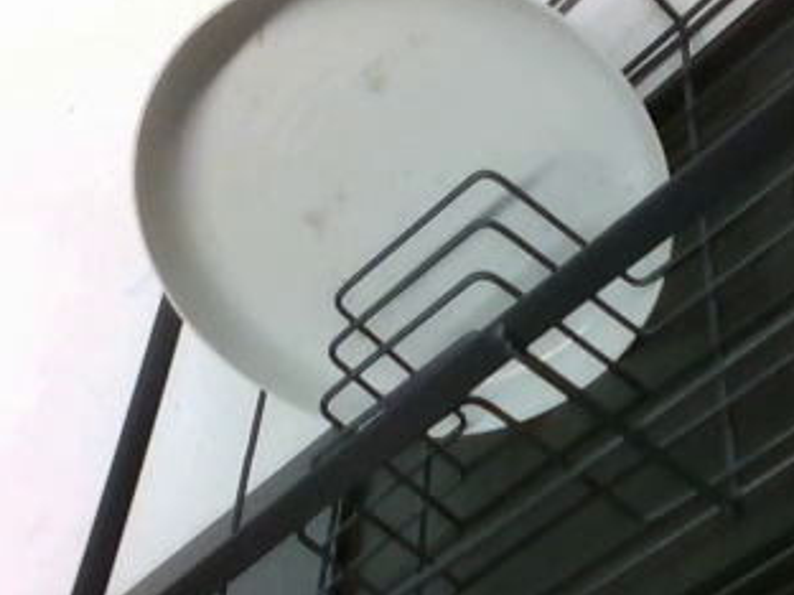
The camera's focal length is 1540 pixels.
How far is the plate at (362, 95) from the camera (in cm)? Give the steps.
Real size ≈ 17.4 cm
Edge pixels: (177, 305), (548, 12)
Size in the image = √((548 − 177)² + (305 − 12)²) = 473 px
Depth = focal length × real size ÷ size in the image = 1540 × 17.4 ÷ 473 = 56.7 cm
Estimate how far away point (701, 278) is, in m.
0.566
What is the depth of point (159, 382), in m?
0.615
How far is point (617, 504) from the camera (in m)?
0.502
